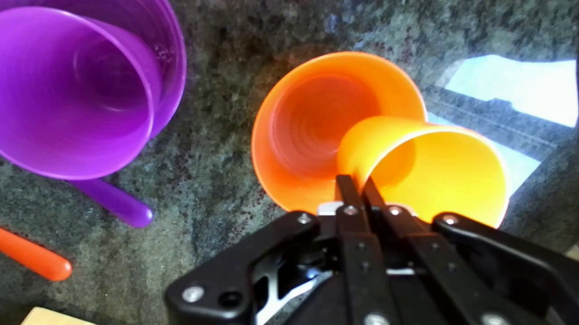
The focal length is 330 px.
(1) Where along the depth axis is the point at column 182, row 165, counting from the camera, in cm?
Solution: Approximately 25.8 centimetres.
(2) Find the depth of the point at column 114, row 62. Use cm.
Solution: Approximately 21.8 centimetres.
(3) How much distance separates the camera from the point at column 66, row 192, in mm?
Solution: Approximately 252 millimetres.
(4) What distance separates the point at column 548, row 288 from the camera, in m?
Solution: Approximately 0.094 metres.
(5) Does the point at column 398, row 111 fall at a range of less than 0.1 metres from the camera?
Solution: No.
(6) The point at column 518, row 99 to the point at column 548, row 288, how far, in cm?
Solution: Approximately 24.1 centimetres.
